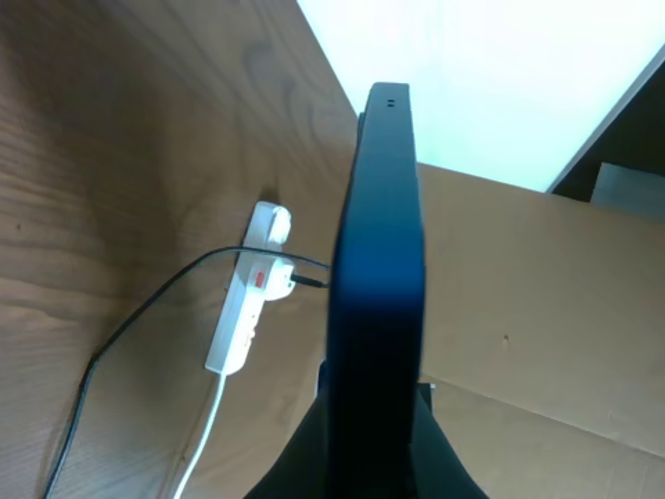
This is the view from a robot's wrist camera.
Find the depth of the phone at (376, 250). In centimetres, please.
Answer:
6.1 centimetres
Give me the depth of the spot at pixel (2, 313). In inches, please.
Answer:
11.1 inches
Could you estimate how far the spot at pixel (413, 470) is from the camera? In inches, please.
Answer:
2.4 inches
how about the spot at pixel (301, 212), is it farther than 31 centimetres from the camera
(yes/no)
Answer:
Yes
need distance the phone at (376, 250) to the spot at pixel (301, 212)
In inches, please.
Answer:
24.3 inches
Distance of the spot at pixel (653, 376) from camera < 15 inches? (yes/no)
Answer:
No
